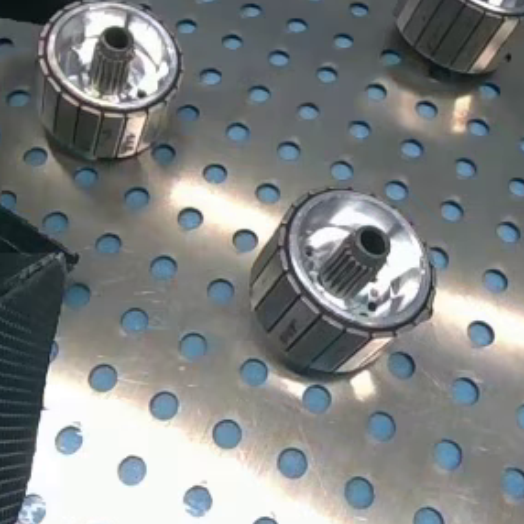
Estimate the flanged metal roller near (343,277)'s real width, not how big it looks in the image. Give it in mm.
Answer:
Just about 44 mm.
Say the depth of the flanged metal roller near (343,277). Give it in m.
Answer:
Somewhere near 0.164 m.
